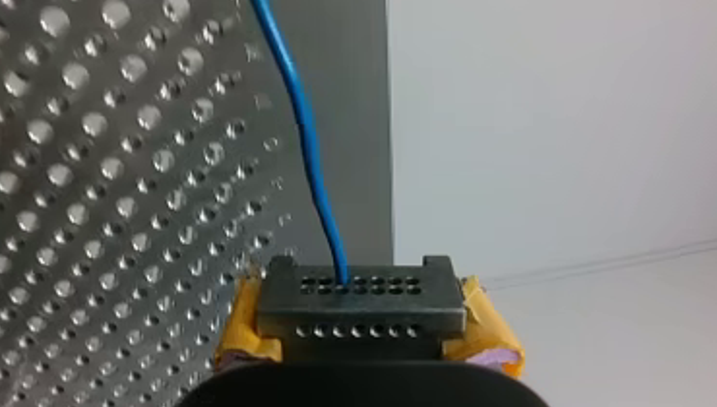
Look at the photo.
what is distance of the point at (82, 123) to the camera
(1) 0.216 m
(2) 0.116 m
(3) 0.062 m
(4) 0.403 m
(1)
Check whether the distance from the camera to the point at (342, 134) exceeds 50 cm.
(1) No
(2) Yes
(1)
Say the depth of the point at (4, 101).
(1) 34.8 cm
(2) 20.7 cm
(2)
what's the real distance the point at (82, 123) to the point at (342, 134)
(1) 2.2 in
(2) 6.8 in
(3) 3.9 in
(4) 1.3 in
(3)
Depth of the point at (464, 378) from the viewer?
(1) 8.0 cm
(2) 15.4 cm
(1)
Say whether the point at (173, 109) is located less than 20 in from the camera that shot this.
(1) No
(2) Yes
(2)
